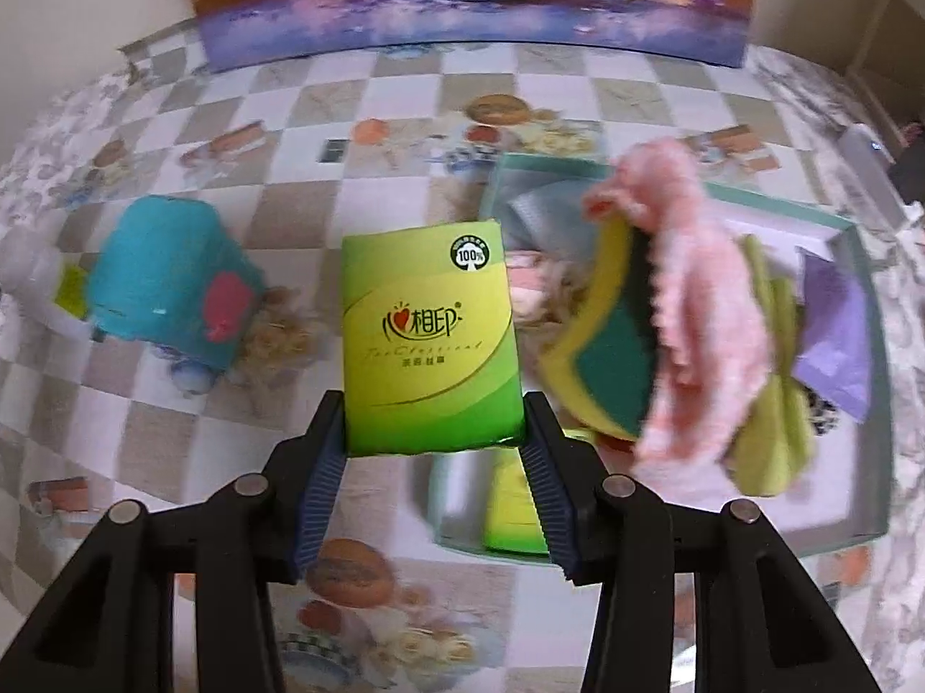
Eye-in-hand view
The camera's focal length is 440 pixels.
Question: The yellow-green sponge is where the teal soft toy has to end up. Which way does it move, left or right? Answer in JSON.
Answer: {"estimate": "right"}

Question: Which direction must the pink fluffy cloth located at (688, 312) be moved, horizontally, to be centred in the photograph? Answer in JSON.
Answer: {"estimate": "left"}

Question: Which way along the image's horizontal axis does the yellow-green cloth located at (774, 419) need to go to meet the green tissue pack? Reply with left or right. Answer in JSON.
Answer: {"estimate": "left"}

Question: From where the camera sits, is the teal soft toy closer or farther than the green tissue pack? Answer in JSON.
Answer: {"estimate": "farther"}

